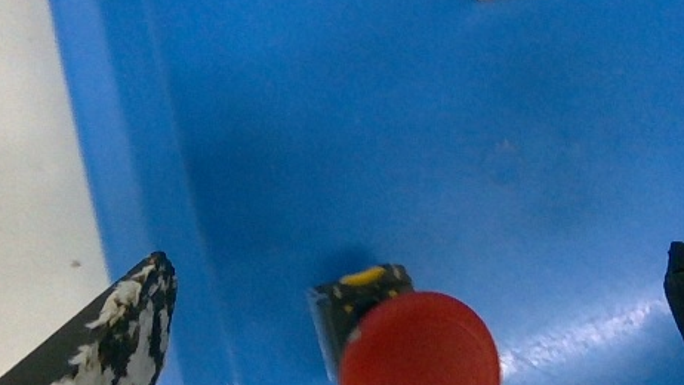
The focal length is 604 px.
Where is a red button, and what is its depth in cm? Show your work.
Position in the image: (419, 376)
Endpoints: (339, 380), (502, 380)
Apparent span = 502 − 339 = 163 px
True span ≈ 3.8 cm
Distance from the camera = focal length × true span ÷ apparent span = 604 × 3.8 ÷ 163 = 14.1 cm
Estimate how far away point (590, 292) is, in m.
0.227
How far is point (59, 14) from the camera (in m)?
0.174
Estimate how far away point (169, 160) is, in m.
0.198
